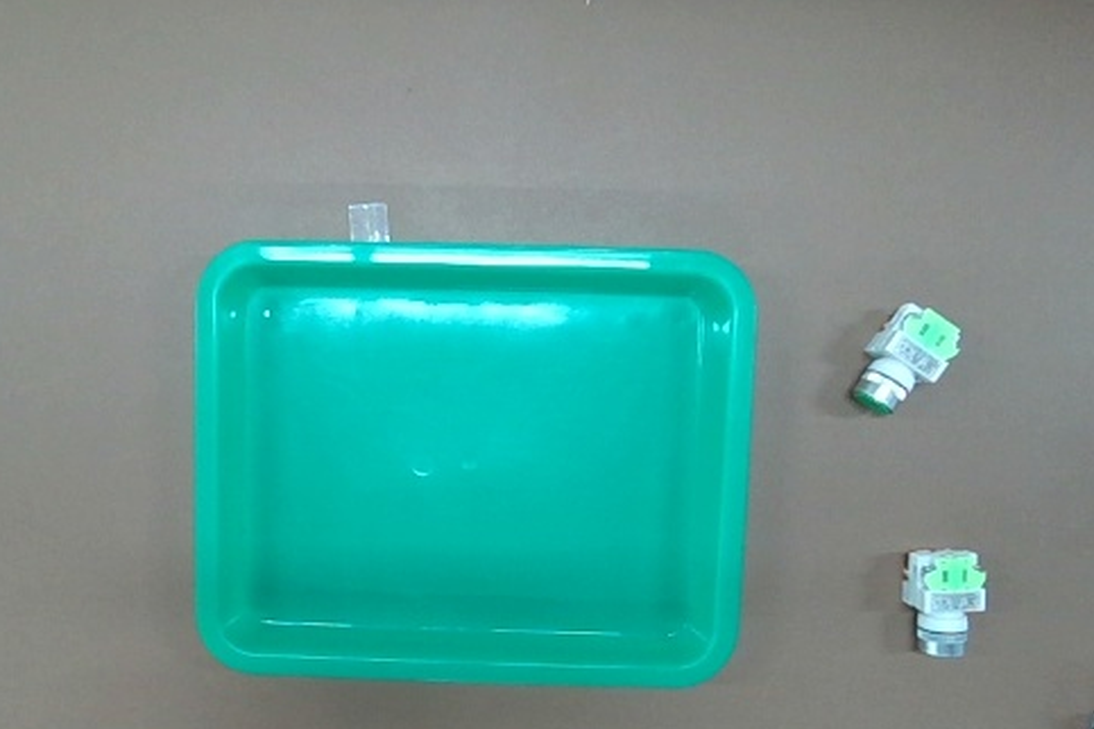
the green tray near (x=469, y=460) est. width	33.6 centimetres.
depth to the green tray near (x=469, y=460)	55.5 centimetres.
